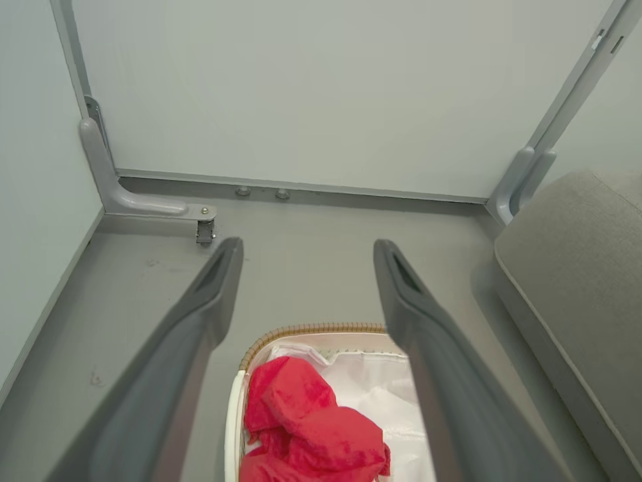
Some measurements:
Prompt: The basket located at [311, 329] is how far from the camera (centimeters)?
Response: 41.6 cm

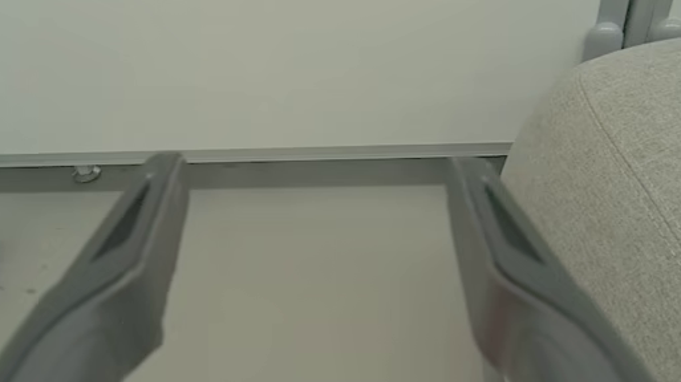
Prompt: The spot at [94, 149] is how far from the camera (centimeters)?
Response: 82.0 cm

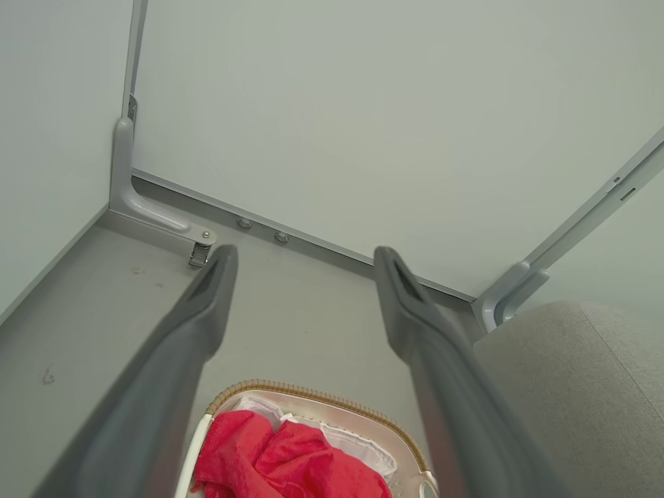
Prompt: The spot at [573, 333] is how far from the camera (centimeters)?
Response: 56.4 cm

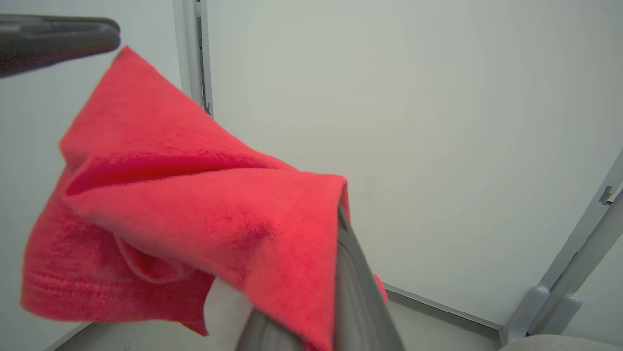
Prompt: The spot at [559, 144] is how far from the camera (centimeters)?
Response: 43.5 cm

